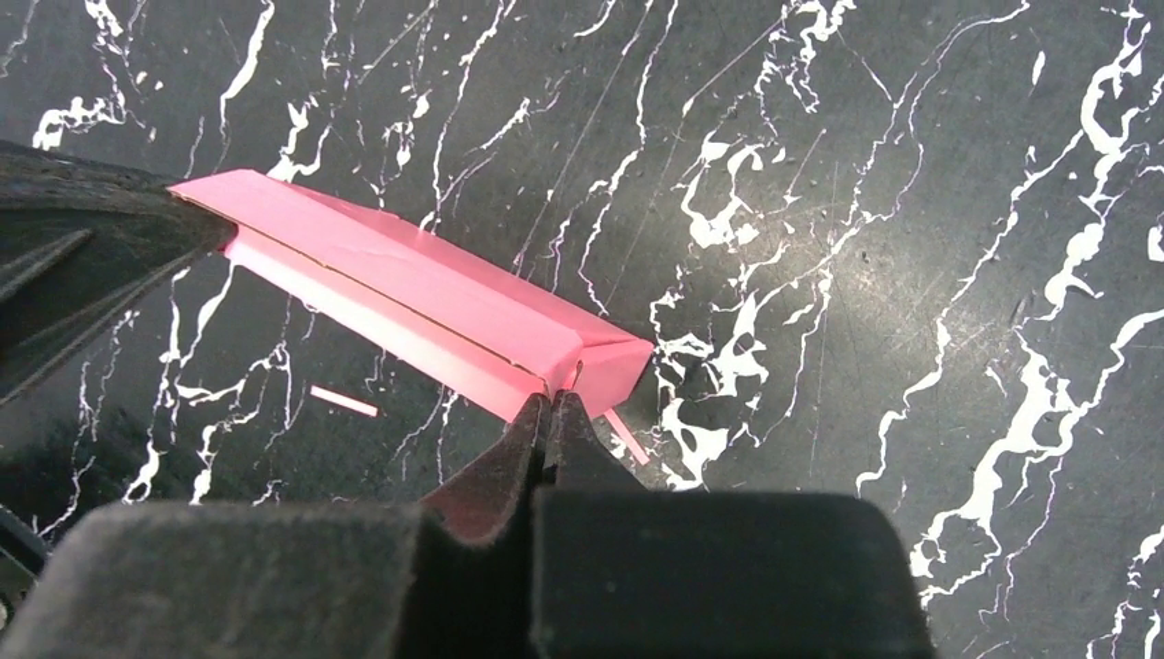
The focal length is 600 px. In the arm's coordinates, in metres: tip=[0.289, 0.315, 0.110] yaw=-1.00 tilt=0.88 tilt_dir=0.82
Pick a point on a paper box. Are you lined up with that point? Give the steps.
Paper box: pixel (459, 316)
Spot straight below the gripper: (597, 385)
Gap right in the picture: about -0.028 m
Gap up in the picture: about 0.023 m
Picture right, in the arm's axes = (cos(yaw), sin(yaw)) = (cos(-1.00), sin(-1.00)) = (0.540, -0.841)
Picture up, in the arm's axes = (-sin(yaw), cos(yaw)) = (0.841, 0.540)
Move = gap right * picture right + gap up * picture up = -0.028 * (0.540, -0.841) + 0.023 * (0.841, 0.540) = (0.004, 0.036) m
Target = tip + move = (0.289, 0.315) + (0.004, 0.036) = (0.293, 0.351) m
Length of the move = sqrt(0.004^2 + 0.036^2) = 0.036 m
Lined up (within 0.02 m)? 0.036 >= 0.02, so no
